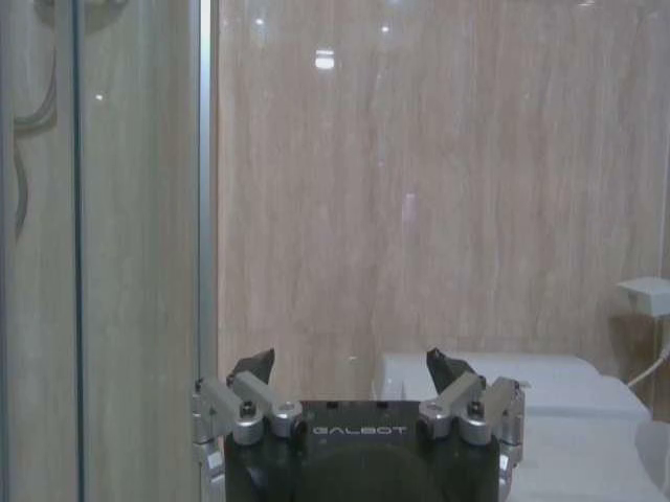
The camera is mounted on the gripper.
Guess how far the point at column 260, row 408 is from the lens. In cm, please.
The camera is 13.7 cm from the point at column 260, row 408.
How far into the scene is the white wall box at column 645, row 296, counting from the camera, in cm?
The white wall box at column 645, row 296 sits about 66.9 cm away.
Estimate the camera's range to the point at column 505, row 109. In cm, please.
The depth is 75.4 cm.
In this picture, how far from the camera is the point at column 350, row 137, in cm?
It's about 76.0 cm away.
